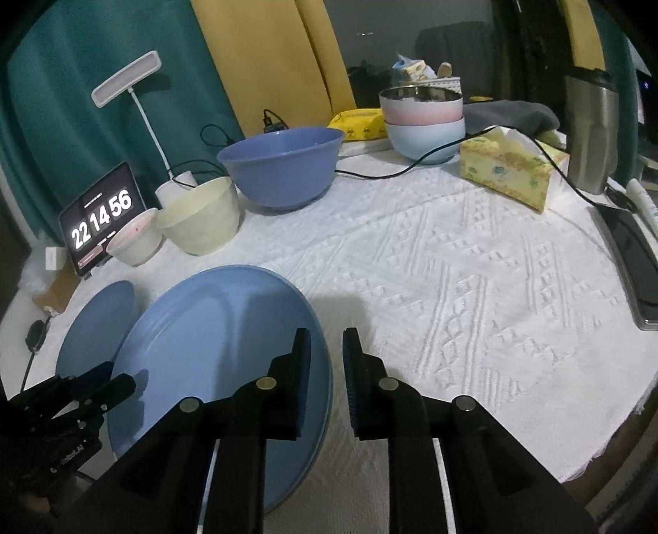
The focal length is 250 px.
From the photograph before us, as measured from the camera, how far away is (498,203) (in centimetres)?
21.9

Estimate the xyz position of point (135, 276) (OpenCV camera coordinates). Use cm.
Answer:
(-31.1, 1.4, 32.8)

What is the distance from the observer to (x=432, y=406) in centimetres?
6.8

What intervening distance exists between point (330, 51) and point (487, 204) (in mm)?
387

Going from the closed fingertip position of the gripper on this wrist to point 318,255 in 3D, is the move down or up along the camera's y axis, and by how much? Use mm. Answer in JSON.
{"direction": "up", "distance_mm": 49}

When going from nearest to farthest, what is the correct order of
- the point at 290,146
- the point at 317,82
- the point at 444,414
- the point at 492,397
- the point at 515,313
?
the point at 444,414, the point at 492,397, the point at 515,313, the point at 290,146, the point at 317,82

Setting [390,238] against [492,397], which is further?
[390,238]

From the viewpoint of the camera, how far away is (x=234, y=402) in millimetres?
67

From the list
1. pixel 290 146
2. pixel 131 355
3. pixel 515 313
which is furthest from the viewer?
pixel 290 146

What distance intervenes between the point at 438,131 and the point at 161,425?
1.165ft

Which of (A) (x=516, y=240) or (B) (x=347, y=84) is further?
(B) (x=347, y=84)

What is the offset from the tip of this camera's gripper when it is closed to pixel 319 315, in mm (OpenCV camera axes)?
(-6, -1, 59)

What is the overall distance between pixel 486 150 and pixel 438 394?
0.811ft

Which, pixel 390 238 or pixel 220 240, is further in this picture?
pixel 220 240

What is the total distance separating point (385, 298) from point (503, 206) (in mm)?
171

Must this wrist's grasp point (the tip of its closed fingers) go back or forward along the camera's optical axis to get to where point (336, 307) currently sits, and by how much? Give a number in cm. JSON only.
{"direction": "forward", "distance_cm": 6.0}

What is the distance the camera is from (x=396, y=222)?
24.4 centimetres

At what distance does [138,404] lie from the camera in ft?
0.46

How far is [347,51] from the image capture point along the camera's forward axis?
51.5 centimetres

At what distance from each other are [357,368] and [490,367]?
9.4 centimetres

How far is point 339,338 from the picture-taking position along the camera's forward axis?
16.8cm

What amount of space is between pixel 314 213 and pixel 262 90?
0.30 metres

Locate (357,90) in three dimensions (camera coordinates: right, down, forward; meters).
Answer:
(0.093, -0.516, 0.601)

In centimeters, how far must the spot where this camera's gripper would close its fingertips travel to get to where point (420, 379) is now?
6.2

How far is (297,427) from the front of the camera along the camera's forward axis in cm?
6.4

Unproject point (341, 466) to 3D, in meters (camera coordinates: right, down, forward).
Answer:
(0.008, 0.107, 0.105)

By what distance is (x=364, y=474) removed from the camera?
9.9cm
